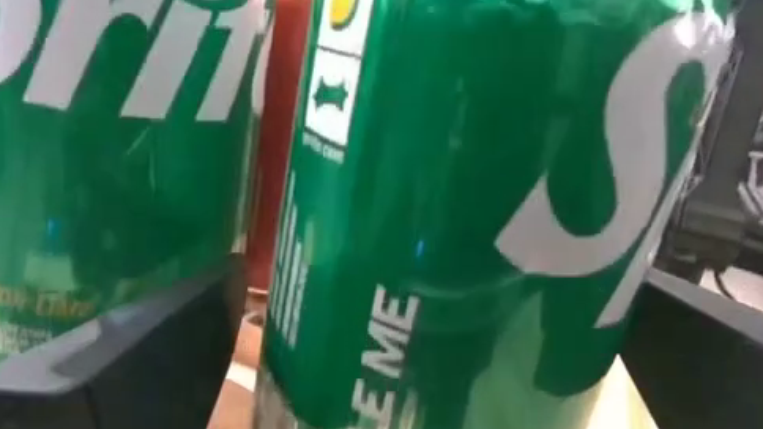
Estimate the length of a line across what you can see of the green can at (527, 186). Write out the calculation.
Physical span: about 5.7 cm
Opposite edges: (291, 152), (670, 208)
Apparent span = sqrt((670 - 291)^2 + (208 - 152)^2) = 383 px
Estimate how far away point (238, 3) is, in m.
0.105
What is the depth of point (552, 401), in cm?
7.8
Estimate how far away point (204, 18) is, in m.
0.100
